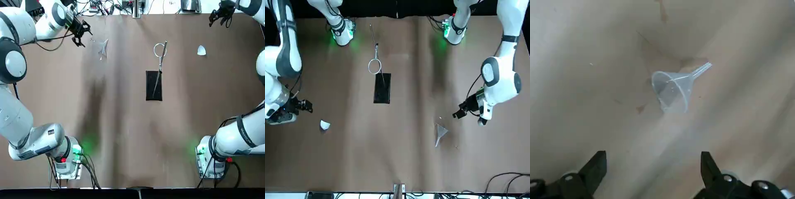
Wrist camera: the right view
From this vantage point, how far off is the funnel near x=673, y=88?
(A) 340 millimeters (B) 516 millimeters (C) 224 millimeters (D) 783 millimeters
A
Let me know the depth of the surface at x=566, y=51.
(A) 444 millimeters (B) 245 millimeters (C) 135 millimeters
B
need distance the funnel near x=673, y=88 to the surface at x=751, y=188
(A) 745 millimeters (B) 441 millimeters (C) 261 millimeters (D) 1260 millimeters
C
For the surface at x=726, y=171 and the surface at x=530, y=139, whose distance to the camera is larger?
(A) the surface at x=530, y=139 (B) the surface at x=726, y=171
B
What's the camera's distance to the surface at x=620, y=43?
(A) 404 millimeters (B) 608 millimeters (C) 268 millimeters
C
